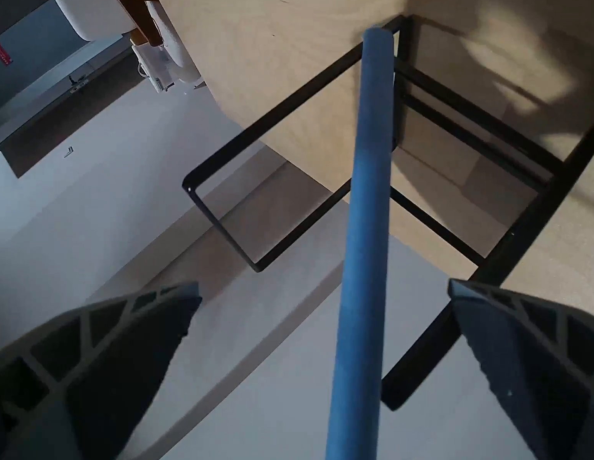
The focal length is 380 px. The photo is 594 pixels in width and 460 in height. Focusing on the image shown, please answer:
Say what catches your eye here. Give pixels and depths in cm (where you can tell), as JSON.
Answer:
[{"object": "blue book", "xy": [364, 229], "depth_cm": 11.8}, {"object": "rack", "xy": [399, 144]}]

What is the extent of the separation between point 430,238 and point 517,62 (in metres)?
0.22

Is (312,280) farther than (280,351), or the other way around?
(312,280)

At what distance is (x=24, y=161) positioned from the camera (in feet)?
9.97

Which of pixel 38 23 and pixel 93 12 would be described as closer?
pixel 93 12

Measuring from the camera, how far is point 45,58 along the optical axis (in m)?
4.65

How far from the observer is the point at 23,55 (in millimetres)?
4461

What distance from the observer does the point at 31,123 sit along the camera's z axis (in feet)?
9.49

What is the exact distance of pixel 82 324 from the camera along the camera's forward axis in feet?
0.27

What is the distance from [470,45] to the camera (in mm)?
158

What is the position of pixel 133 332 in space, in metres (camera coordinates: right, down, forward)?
(-0.037, 0.023, 0.087)

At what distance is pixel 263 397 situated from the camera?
119.7cm

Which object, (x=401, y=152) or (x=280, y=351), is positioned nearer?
(x=401, y=152)

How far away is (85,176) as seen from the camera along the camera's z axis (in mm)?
2171

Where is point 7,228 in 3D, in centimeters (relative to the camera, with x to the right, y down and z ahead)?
(-210.6, 2.2, 259.3)

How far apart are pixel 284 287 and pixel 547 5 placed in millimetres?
1524

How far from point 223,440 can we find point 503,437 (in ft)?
2.80

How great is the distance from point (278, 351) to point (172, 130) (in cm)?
145.1
